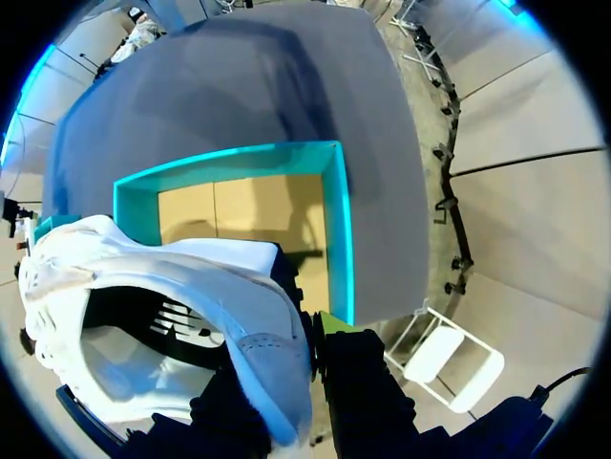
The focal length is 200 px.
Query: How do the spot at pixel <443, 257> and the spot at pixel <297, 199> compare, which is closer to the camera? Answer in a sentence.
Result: Of the spot at pixel <297, 199> and the spot at pixel <443, 257>, the one nearer the lens is the spot at pixel <297, 199>.
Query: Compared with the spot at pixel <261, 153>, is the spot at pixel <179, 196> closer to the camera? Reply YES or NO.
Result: NO.
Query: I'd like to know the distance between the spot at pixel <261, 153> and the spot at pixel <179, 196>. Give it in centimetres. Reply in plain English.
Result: Straight-line distance, the spot at pixel <261, 153> to the spot at pixel <179, 196>: 23.8 centimeters.
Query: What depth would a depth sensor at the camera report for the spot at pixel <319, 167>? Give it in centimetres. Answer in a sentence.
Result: Along the camera's viewing axis, the spot at pixel <319, 167> is 33.3 centimeters out.
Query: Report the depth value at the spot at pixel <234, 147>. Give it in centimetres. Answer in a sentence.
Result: The camera sees the spot at pixel <234, 147> at a depth of 36.4 centimeters.
